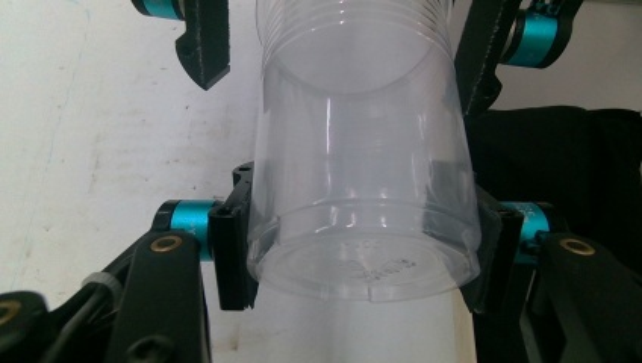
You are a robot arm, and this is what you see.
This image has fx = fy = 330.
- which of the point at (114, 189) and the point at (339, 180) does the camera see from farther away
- the point at (114, 189)
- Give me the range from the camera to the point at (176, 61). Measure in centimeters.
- 28.1 cm
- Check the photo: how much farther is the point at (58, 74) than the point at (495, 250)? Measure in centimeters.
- 19.8 cm
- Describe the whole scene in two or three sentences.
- A stack of clear plastic cups is held sideways between the black jaws of a gripper with shiny blue-teal parts at its joints. Behind it is a pale, slightly marked surface, with a dark black area on the right.
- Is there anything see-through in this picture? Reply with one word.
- Yes
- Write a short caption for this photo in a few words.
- Gripper holding clear plastic cups
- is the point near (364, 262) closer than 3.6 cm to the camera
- nope
